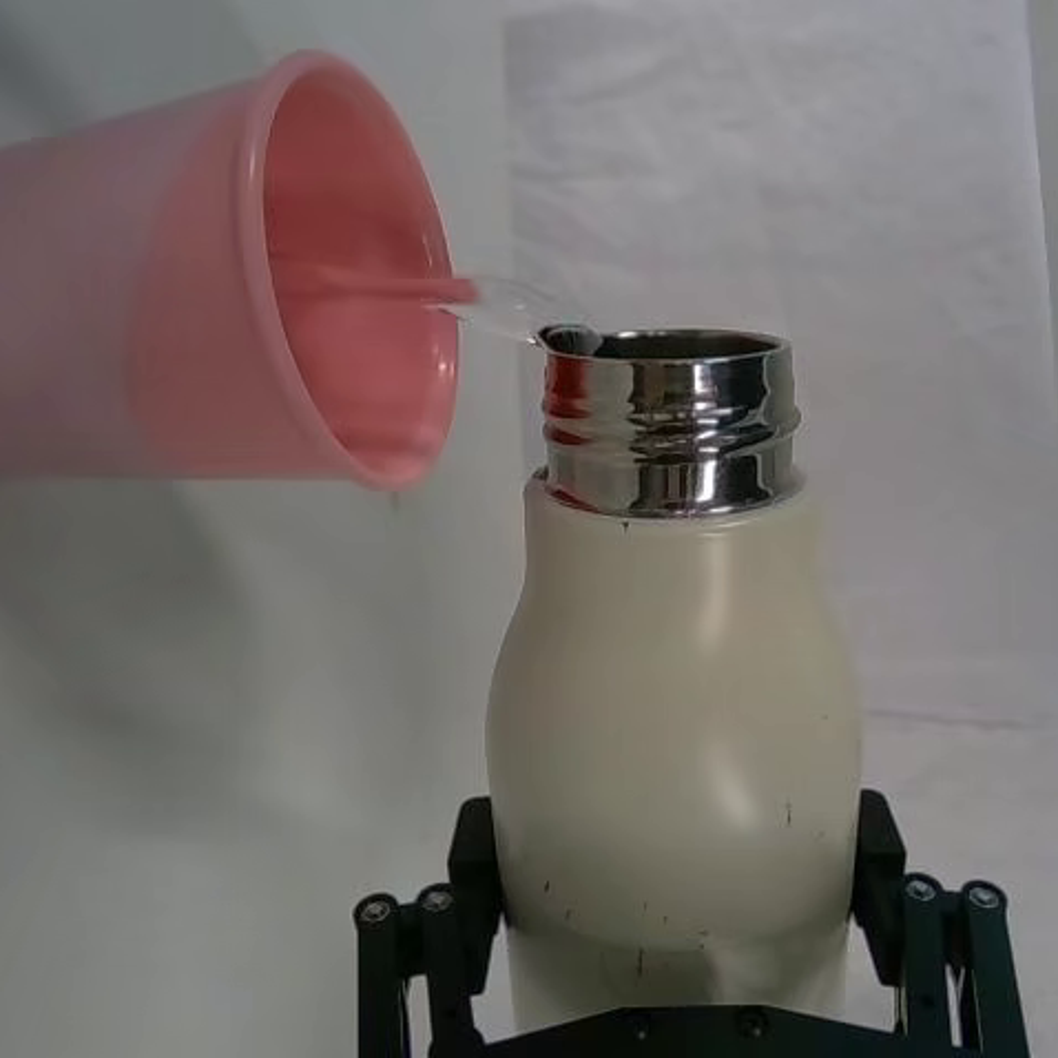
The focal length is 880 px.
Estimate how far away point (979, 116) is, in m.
0.516
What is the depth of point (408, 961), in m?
0.146
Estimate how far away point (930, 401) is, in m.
0.513
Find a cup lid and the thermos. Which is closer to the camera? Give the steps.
Cup lid: pixel (215, 306), depth ≈ 11.2 cm
Thermos: pixel (671, 729), depth ≈ 13.5 cm
Depths: 11.2 < 13.5
Closer: cup lid
